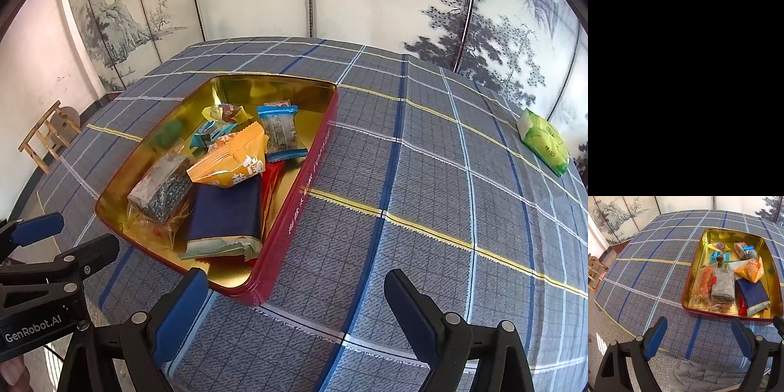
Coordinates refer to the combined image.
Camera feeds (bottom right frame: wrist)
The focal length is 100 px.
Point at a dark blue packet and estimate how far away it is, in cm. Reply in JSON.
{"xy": [752, 293], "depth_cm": 16.2}
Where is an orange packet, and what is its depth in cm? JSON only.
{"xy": [750, 269], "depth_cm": 15.3}
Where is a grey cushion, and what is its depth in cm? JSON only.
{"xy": [704, 375], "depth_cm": 19.4}
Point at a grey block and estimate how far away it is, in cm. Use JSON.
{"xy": [723, 285], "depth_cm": 15.1}
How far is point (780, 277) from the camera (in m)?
0.205
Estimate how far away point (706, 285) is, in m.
0.173
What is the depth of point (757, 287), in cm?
16.7
